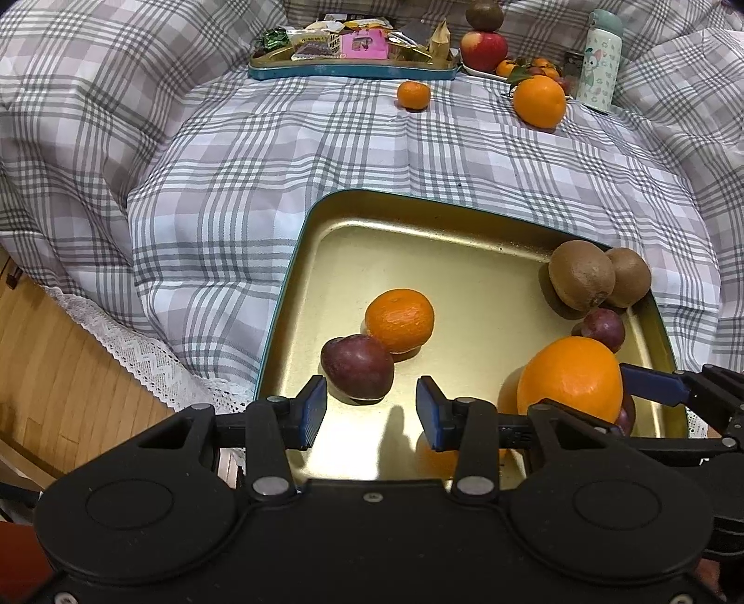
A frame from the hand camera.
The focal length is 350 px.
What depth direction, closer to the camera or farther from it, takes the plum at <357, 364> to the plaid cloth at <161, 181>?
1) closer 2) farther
2
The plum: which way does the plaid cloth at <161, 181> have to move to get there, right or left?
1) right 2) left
1
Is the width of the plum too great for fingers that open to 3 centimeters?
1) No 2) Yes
2
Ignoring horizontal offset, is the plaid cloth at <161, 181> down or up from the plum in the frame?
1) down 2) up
2
